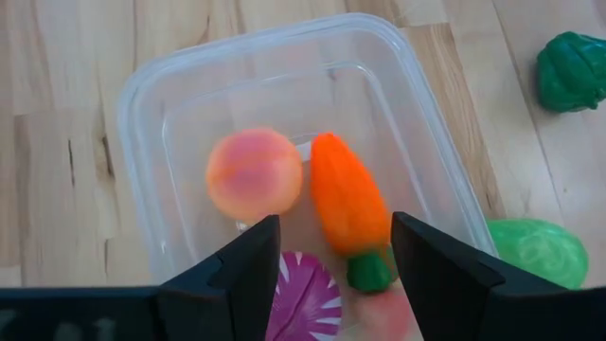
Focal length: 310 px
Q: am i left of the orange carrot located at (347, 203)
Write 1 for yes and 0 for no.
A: 1
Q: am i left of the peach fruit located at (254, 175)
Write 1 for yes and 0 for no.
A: 0
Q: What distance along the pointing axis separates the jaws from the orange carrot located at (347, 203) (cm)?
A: Roughly 5.1 cm.
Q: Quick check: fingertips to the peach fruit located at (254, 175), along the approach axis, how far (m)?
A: 0.048 m forward.
